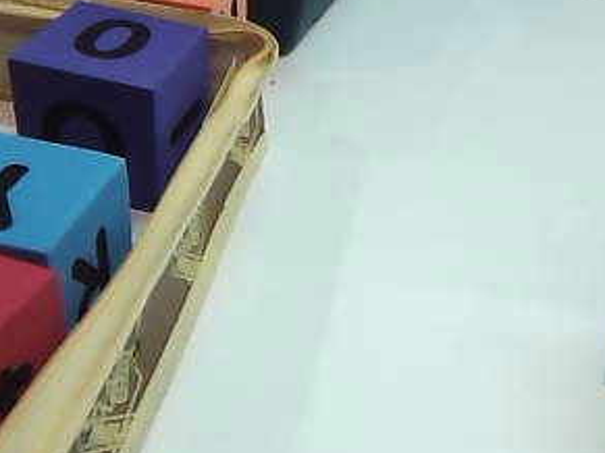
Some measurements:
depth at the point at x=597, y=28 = 53.7 centimetres.
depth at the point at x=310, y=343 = 30.1 centimetres.
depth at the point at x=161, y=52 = 34.0 centimetres.
